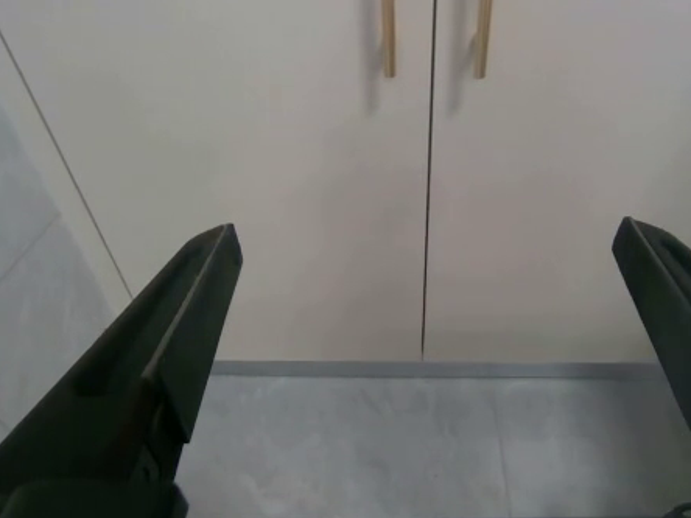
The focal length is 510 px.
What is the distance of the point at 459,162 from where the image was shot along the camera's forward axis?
0.507 metres

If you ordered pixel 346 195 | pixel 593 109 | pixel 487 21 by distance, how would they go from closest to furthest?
pixel 487 21
pixel 593 109
pixel 346 195

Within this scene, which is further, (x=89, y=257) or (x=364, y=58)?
(x=89, y=257)

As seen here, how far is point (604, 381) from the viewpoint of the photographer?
2.608 feet

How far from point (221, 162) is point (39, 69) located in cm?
17.3

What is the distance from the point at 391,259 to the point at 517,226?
151 millimetres

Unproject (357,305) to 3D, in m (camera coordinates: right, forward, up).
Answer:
(0.016, 0.665, -0.061)

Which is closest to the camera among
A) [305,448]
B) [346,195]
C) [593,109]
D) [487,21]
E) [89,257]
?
[487,21]

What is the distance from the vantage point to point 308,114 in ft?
1.591

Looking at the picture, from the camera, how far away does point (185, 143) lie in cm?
51.7

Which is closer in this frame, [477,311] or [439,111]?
[439,111]

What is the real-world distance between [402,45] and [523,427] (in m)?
0.594

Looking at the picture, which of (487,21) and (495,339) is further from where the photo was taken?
(495,339)

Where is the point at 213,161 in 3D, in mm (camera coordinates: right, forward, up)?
(-133, 529, 100)

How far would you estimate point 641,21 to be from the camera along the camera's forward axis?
1.307 feet

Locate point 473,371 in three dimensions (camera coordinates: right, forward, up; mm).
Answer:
(211, 819, -185)

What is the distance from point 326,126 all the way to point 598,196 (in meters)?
0.297

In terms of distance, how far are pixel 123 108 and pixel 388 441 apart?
22.23 inches

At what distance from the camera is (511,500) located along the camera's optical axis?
26.88 inches

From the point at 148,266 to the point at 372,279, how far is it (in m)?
0.274

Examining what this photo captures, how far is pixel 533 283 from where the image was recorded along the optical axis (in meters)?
0.616

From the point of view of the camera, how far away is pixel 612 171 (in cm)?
49.8

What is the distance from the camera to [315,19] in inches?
16.72
